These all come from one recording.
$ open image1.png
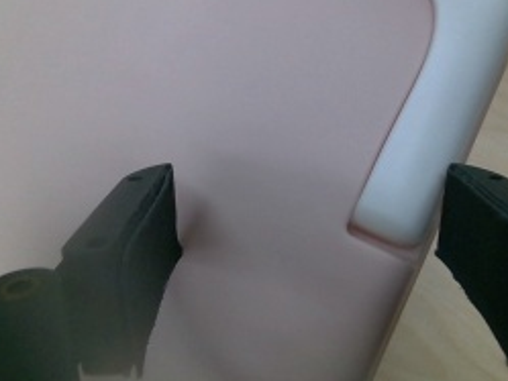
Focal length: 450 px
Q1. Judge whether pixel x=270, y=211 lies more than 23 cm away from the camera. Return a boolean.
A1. false

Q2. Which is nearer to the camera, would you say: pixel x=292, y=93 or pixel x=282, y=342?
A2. pixel x=282, y=342

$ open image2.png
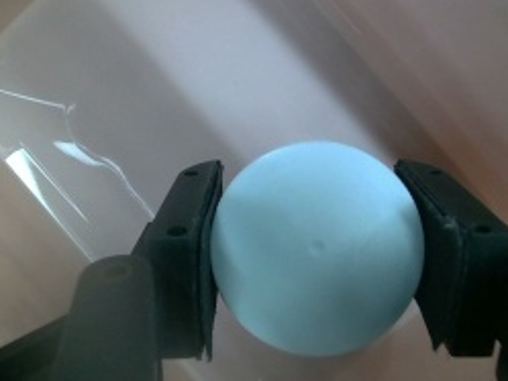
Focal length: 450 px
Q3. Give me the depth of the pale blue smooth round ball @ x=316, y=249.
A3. about 8.1 cm

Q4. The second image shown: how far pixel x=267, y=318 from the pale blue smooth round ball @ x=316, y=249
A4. about 1.5 cm

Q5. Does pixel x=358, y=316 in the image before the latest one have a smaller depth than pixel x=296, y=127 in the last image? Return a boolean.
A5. true

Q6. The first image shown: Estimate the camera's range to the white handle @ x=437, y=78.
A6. about 10.6 cm

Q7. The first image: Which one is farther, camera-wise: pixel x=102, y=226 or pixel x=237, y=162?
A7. pixel x=237, y=162

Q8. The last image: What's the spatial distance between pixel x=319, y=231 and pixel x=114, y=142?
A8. about 13.2 cm

